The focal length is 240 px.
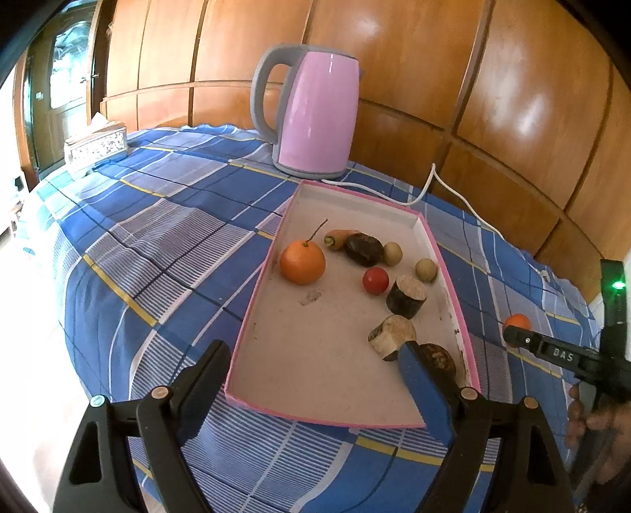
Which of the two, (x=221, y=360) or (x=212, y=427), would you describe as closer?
(x=221, y=360)

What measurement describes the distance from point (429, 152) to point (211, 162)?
1.495 ft

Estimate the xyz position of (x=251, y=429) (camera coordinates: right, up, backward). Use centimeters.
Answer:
(-4.1, -10.2, -13.2)

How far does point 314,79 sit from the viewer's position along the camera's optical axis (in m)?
0.28

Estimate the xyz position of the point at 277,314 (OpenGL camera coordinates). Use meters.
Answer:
(-0.029, -0.032, -0.192)

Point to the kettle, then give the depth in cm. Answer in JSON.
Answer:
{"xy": [316, 115], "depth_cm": 32.0}

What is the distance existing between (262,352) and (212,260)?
109 millimetres

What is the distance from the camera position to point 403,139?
44.8cm

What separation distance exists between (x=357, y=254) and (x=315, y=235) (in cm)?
5.8

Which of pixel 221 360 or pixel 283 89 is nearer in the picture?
pixel 221 360

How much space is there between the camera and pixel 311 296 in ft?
0.69

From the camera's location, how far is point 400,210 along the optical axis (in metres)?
0.32

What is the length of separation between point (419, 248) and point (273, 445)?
282 millimetres

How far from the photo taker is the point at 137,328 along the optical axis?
0.16 metres

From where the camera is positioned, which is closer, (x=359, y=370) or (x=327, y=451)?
(x=327, y=451)

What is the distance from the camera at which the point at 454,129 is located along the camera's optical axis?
384 mm

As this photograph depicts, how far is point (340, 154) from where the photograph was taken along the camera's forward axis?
1.259 feet

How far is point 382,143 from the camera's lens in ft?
1.55

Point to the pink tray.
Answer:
[252, 316]
